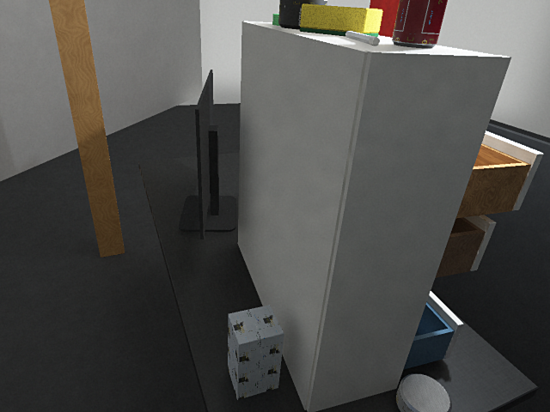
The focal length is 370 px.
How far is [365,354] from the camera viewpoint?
1.921 feet

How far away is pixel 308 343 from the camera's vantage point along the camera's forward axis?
57.2 cm

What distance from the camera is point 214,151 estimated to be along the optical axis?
104.8 centimetres

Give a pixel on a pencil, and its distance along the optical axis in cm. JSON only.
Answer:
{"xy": [363, 38], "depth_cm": 44.5}

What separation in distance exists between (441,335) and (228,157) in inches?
45.53

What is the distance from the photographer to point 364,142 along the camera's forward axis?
393 mm

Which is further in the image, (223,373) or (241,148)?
(241,148)

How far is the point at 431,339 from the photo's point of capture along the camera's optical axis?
66.9 cm

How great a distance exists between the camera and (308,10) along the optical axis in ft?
1.82

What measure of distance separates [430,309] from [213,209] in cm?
67.4

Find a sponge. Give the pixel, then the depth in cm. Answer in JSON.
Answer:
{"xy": [339, 20], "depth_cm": 53.4}

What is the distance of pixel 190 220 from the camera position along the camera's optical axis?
3.652ft

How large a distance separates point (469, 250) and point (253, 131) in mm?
453

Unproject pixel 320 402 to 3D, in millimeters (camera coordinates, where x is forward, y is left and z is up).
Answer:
(611, -76, -326)

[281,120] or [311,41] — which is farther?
[281,120]

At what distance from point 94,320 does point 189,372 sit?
50.3cm

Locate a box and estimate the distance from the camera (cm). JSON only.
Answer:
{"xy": [254, 350], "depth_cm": 58.3}

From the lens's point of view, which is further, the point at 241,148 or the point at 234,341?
the point at 241,148

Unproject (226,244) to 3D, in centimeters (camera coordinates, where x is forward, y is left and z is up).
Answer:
(103.2, 13.6, -10.7)

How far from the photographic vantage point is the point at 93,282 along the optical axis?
1.76 metres

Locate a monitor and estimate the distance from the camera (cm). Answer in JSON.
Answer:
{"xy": [228, 203], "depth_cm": 121.8}
